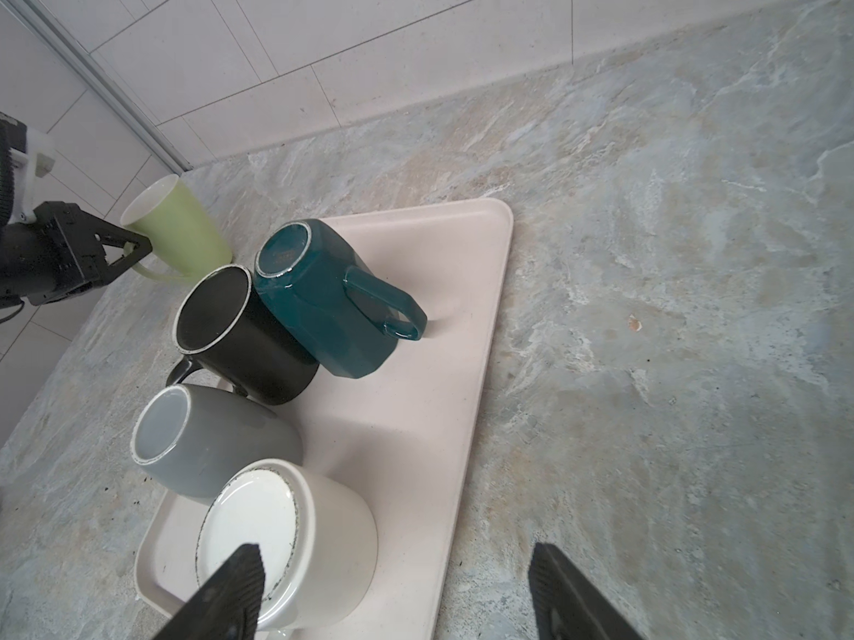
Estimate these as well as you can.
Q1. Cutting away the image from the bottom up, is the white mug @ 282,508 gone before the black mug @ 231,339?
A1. yes

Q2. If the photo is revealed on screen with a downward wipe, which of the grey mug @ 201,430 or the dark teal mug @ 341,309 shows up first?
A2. the dark teal mug

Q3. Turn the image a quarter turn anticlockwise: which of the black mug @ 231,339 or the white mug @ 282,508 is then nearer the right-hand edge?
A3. the white mug

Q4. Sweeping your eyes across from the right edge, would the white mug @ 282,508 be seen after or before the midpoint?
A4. after

